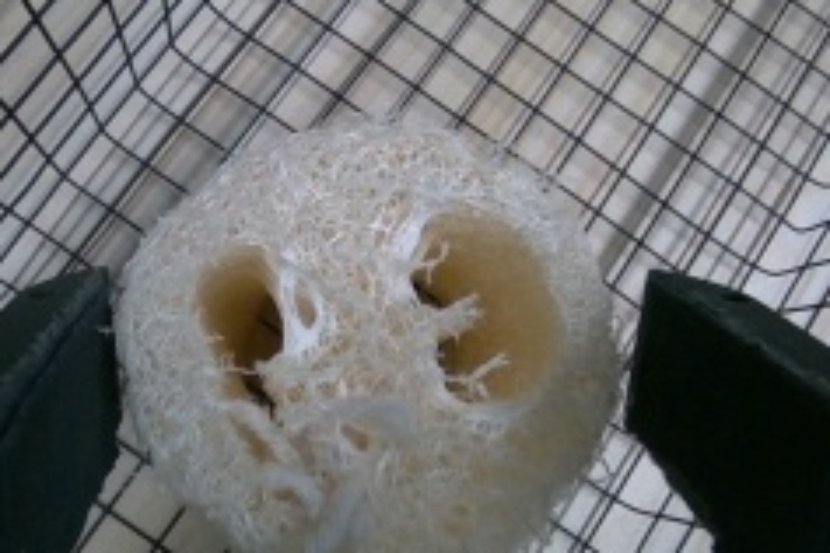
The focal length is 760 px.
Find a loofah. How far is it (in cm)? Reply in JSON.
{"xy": [365, 348], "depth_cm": 9.1}
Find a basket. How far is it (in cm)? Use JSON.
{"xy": [733, 29], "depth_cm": 19.4}
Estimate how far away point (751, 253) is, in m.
0.185
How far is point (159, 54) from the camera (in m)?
0.173
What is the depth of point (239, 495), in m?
0.083
